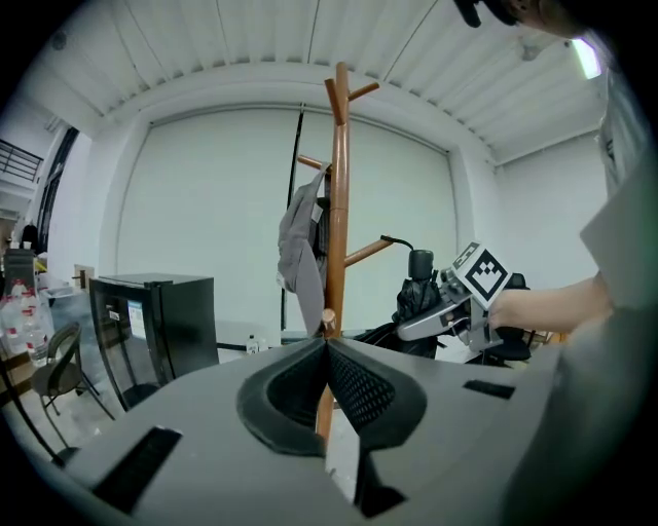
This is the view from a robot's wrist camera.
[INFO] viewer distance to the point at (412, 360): 6.7 cm
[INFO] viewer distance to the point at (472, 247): 17.9 cm
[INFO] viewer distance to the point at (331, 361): 9.5 cm
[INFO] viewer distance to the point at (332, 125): 104.9 cm
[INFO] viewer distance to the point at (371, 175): 110.8 cm
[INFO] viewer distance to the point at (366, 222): 110.2 cm
